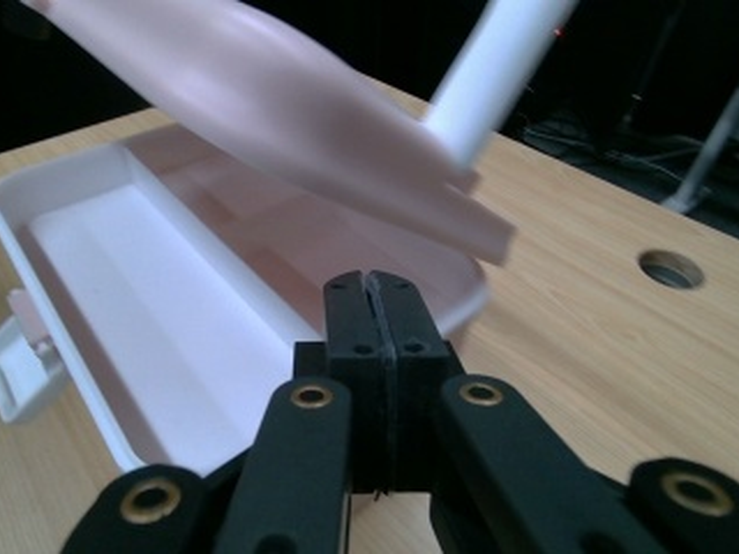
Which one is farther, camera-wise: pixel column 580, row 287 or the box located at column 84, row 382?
pixel column 580, row 287
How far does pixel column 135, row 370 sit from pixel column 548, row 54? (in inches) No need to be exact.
approximately 84in
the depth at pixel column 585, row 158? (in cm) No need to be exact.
approximately 190cm
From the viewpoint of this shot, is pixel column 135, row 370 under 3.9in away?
no
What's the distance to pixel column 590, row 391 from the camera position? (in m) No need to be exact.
approximately 0.34m
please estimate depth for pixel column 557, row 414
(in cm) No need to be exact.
approximately 32cm
